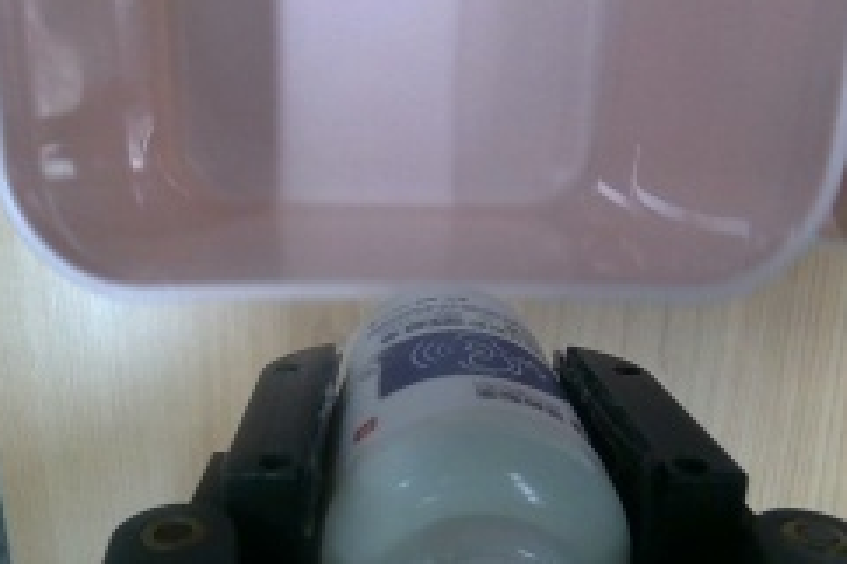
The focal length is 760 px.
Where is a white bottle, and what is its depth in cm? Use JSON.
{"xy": [474, 530], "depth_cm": 7.0}
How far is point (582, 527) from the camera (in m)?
0.074
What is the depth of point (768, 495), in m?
0.307
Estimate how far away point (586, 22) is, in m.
0.247
